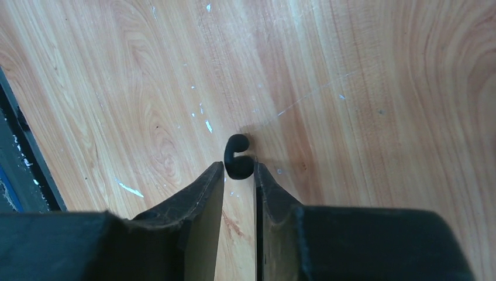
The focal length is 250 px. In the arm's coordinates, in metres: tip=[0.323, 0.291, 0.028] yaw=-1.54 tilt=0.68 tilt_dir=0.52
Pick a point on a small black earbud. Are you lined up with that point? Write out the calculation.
Small black earbud: at (238, 164)
Going straight down, the gripper lands at: (235, 169)
Gap right in the image: about 0.001 m
Gap up in the image: about 0.003 m
Image right, in the arm's axes = (cos(yaw), sin(yaw)) = (cos(-1.54), sin(-1.54)) = (0.031, -1.000)
Image up, in the arm's axes = (-sin(yaw), cos(yaw)) = (1.000, 0.031)
Move = gap right * image right + gap up * image up = 0.001 * (0.031, -1.000) + 0.003 * (1.000, 0.031) = (0.003, -0.001) m
New position = tip + move = (0.323, 0.291) + (0.003, -0.001) = (0.326, 0.290) m
Distance to move = sqrt(0.003^2 + (-0.001)^2) = 0.003 m
Lined up (within 0.02 m)? 0.003 < 0.02, so yes
